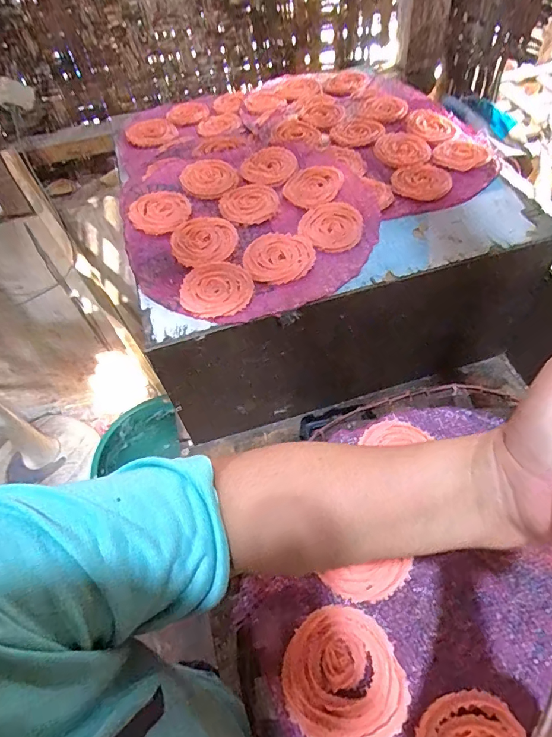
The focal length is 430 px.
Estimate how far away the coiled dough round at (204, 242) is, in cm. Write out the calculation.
Edges: (170, 241), (238, 241)
True size ~ 8.8 cm
Size in pixels = 238 - 170 = 68 px
Depth = focal length * true size / size in pixels = 430 * 8.8 / 68 = 55.6 cm
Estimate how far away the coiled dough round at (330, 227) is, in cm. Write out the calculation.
Edges: (297, 227), (363, 227)
True size ~ 8.5 cm
Size in pixels = 363 - 297 = 66 px
Depth = focal length * true size / size in pixels = 430 * 8.5 / 66 = 55.4 cm
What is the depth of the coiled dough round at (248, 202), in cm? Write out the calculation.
Edges: (218, 204), (279, 204)
True size ~ 8.5 cm
Size in pixels = 279 - 218 = 61 px
Depth = focal length * true size / size in pixels = 430 * 8.5 / 61 = 59.9 cm
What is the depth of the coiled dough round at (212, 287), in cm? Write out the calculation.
Edges: (179, 291), (253, 291)
True size ~ 8.8 cm
Size in pixels = 253 - 179 = 74 px
Depth = focal length * true size / size in pixels = 430 * 8.8 / 74 = 51.1 cm
